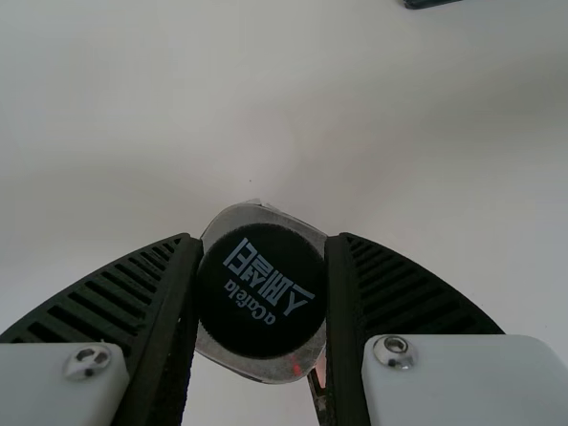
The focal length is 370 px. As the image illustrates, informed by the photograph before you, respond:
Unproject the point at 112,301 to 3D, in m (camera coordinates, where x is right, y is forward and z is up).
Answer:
(-0.042, 0.092, -0.022)

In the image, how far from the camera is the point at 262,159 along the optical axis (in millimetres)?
286

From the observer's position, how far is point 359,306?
0.291 feet

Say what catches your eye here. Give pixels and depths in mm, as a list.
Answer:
- bottle (262, 290): 108 mm

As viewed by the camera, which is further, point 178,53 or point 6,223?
point 178,53

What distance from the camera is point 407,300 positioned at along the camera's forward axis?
0.088 meters

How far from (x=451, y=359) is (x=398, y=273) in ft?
0.114

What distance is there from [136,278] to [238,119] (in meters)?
0.211

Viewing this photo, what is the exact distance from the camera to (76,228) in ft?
0.883

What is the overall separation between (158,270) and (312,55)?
255mm

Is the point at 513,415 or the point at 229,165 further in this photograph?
the point at 229,165

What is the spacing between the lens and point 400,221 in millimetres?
282

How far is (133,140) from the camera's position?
0.284 metres

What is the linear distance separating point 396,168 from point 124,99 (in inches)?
8.59

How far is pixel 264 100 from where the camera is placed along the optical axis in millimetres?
296

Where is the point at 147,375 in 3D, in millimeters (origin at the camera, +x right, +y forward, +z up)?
(-26, 72, -31)

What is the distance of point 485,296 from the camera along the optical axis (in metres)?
0.275
